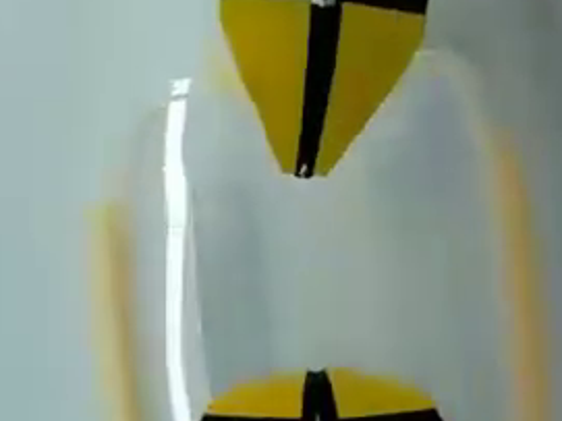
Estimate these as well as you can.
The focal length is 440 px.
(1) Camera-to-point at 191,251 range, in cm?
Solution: 21.6 cm
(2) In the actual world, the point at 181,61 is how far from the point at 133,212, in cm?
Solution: 8.9 cm
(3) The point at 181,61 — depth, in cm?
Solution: 23.5 cm
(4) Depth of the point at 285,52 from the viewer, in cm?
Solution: 9.5 cm
